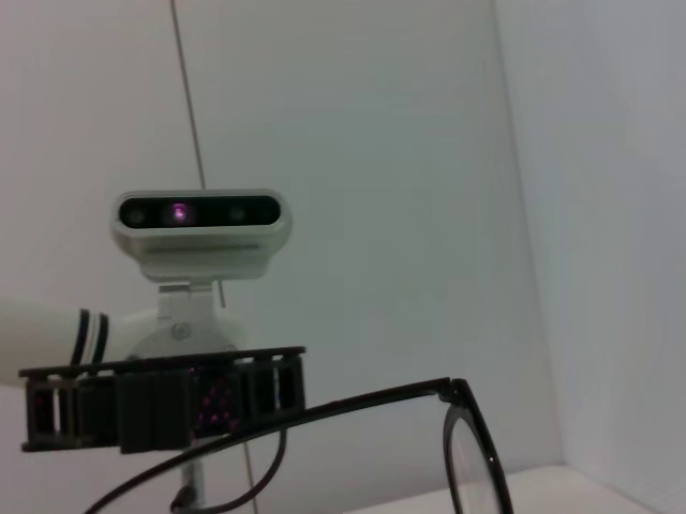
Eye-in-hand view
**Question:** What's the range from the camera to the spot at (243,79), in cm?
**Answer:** 77.1cm.

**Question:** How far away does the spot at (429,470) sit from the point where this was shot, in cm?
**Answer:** 84.3cm.

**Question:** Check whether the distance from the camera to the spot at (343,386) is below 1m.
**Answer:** Yep.

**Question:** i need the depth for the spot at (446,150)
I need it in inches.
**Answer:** 32.6in.

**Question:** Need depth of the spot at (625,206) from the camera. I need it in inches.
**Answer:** 26.5in.

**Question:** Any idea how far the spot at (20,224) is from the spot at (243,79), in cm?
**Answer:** 29.9cm.

